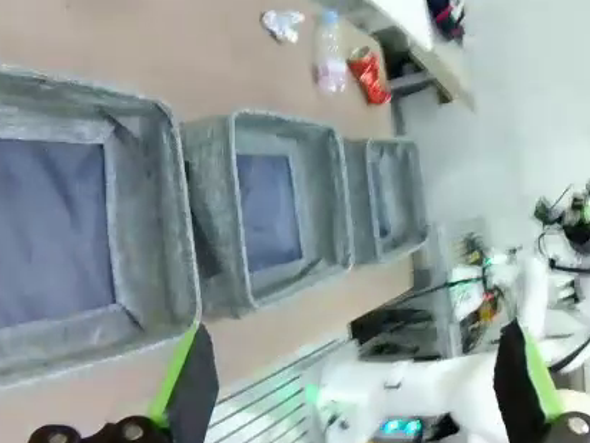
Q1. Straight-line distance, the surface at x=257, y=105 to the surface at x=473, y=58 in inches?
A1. 133 inches

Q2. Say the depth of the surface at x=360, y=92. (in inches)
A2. 42 inches

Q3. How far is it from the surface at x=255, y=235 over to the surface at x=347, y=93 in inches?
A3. 18 inches

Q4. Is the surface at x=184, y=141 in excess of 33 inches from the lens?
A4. No

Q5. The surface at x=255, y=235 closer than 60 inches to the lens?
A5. Yes

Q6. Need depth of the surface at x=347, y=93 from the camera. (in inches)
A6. 40 inches

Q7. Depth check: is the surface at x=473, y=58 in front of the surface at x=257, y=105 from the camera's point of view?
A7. No

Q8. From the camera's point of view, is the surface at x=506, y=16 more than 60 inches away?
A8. Yes

